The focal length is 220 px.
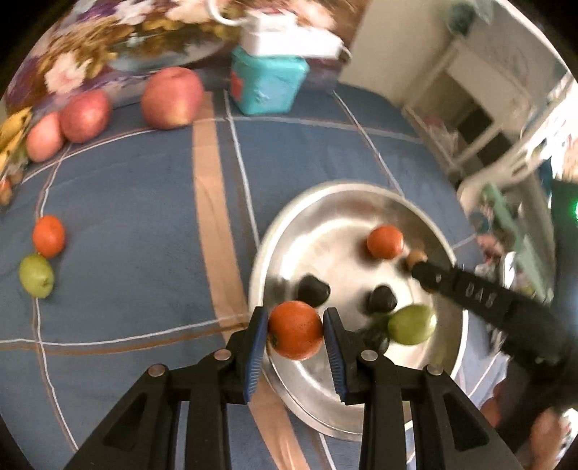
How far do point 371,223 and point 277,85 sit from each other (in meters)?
0.197

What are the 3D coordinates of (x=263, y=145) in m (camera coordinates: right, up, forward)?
(-0.032, 0.119, 0.223)

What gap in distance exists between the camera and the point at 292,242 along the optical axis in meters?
0.179

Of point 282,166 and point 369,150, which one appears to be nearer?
point 282,166

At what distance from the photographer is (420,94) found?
14.95 inches

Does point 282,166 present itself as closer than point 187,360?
No

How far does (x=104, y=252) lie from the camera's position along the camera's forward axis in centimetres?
13.9

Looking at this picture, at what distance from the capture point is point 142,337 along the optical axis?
13.1 centimetres

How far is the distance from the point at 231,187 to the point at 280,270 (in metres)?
0.088

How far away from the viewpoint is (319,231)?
0.655 ft

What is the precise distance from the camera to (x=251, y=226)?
18.4 cm

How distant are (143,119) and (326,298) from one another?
11.73 inches

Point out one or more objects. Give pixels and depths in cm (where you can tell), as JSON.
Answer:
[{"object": "blue checked cloth", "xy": [145, 203], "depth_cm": 16.3}, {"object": "teal box", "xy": [266, 87], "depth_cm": 20.7}, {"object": "steel bowl", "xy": [289, 391], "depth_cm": 12.3}, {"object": "green fruit", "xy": [36, 276]}]

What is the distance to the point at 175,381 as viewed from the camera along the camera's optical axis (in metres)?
0.060

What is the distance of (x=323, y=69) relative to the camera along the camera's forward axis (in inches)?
10.50

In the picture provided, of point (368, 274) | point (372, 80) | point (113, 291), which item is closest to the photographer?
point (113, 291)

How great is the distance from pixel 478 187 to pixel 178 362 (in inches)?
21.00

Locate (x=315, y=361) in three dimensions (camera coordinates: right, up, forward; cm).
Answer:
(1.9, -8.6, 16.2)
